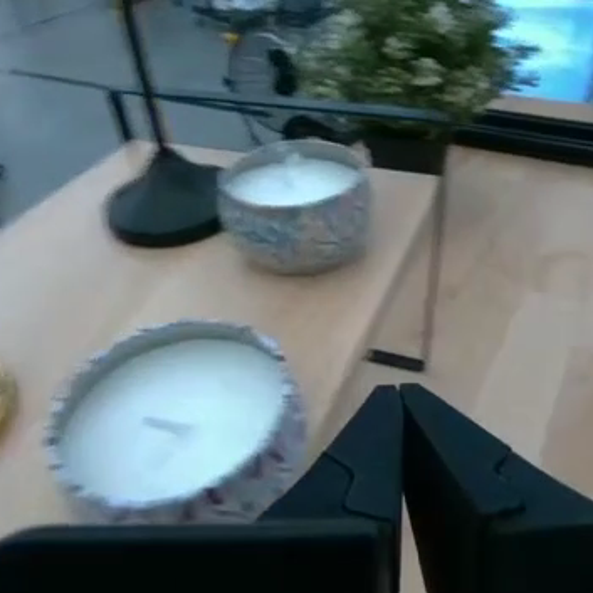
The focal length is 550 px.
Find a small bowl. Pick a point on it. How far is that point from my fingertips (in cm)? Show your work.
Where the fingertips would meet: at (392, 403), depth ≈ 11.0 cm
Small bowl: at (301, 237), depth ≈ 20.4 cm
Forward = object depth - fingertip depth = 20.4 - 11.0 = 9.4 cm
Right of the fingertips ≈ -2.5 cm
Down from the fingertips ≈ -4.5 cm
Straight-line distance = √(forward² + right² + down²) = √(9.4² + (-2.5)² + (-4.5)²) = 10.7 cm
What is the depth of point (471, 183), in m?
0.574
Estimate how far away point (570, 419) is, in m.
0.343
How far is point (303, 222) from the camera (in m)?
0.201
